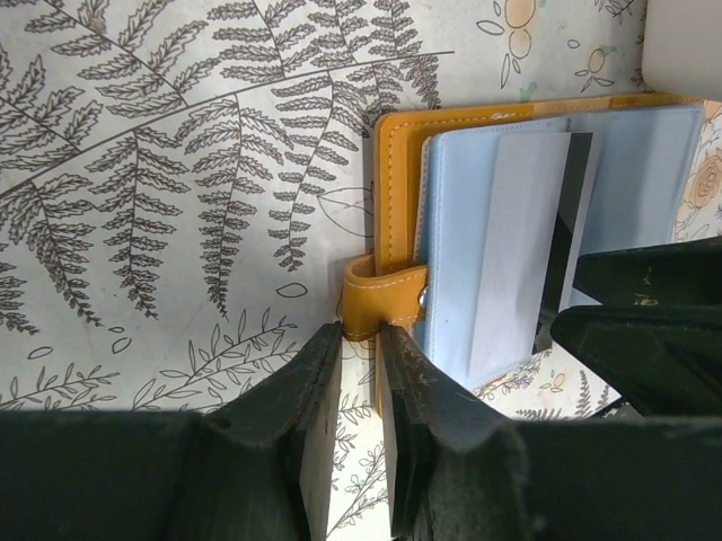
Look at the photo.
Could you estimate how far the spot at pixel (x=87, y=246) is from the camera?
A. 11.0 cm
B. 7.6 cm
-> A
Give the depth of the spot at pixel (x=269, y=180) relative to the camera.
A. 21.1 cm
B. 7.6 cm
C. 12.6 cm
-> C
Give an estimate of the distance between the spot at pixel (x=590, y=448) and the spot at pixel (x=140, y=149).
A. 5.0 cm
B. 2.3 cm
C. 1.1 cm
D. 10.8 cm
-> D
